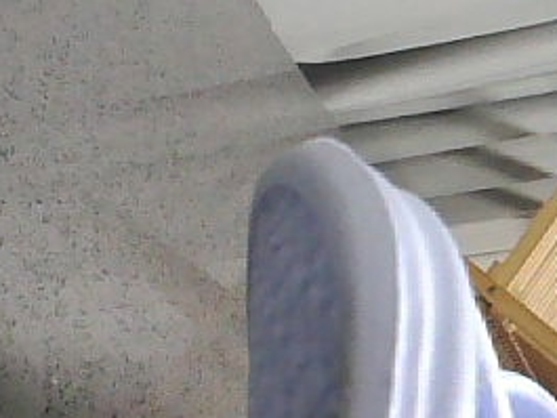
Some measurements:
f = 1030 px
point (310, 150) depth value: 5 in
depth order point (352, 185) vs point (13, 400) - farther: point (13, 400)
more remote of point (532, 9) and point (7, 124): point (532, 9)
3D dist point (310, 150) to point (398, 82): 33 in
